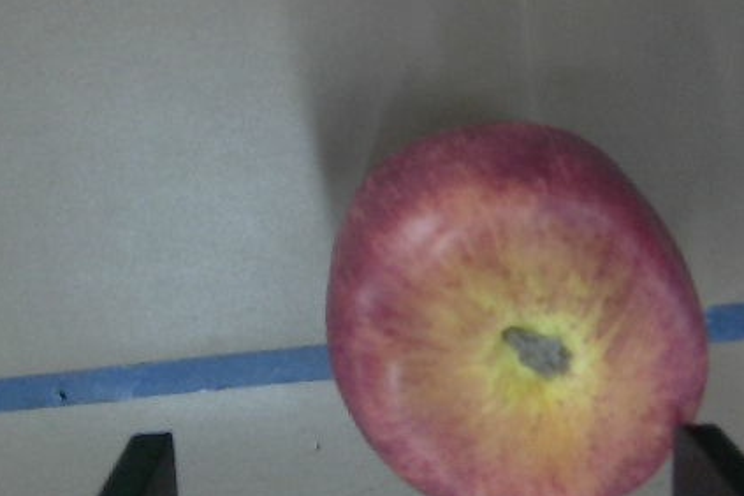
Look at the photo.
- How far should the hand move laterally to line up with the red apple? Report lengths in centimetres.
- right: 1.6 cm
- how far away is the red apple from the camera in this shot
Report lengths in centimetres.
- about 14.0 cm
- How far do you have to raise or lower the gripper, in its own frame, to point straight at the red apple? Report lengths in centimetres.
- up: 2.8 cm
